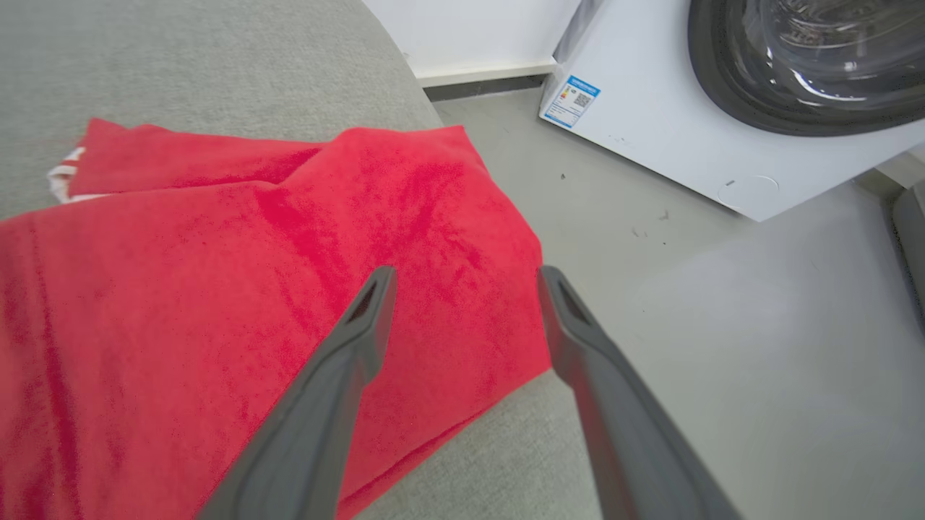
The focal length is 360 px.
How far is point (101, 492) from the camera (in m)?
0.10
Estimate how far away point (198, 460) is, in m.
0.11
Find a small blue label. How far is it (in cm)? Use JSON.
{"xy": [572, 102], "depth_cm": 85.1}
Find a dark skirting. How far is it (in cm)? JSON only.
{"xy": [483, 86], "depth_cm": 84.0}
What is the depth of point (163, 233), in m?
0.14
